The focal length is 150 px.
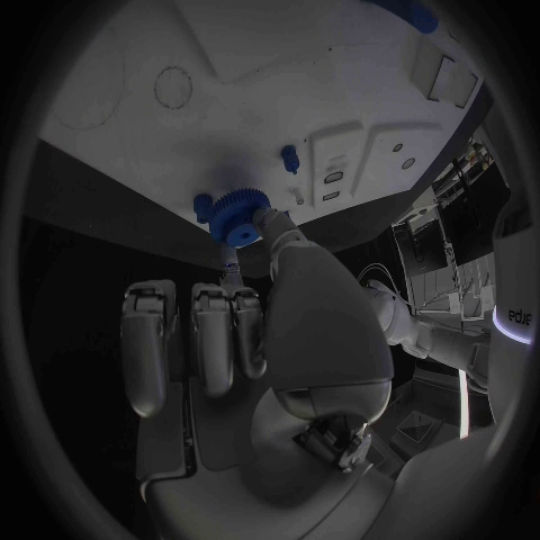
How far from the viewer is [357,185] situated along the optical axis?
0.574 ft

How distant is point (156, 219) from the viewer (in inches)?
6.13

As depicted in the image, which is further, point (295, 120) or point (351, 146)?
point (351, 146)

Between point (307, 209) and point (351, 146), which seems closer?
point (351, 146)

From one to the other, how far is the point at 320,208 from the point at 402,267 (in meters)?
1.365

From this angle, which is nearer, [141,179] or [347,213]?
[141,179]

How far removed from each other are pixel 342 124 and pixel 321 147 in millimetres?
27

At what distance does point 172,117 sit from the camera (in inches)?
2.67

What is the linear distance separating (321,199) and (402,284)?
4.543ft

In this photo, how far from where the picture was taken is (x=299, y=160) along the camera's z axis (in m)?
0.136

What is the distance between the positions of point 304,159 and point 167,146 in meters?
0.124

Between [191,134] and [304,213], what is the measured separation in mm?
195

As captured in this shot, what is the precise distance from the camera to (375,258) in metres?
1.122

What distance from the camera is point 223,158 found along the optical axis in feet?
0.370

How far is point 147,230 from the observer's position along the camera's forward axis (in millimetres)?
165

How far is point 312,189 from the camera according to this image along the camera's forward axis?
18.1 centimetres

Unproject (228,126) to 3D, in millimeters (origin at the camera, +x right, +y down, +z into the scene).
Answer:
(-27, -83, 88)

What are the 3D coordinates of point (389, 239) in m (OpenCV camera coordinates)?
(1.120, -0.224, 1.096)

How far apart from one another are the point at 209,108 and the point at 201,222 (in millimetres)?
95

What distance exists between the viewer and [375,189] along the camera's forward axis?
19.7cm

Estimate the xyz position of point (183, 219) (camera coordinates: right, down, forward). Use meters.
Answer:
(-0.108, -0.052, 0.177)

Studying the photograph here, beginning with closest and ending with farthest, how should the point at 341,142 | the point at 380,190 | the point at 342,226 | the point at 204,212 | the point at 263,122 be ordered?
the point at 263,122 < the point at 341,142 < the point at 204,212 < the point at 380,190 < the point at 342,226

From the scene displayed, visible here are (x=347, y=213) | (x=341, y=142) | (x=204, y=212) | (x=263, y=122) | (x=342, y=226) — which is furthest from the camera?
(x=342, y=226)
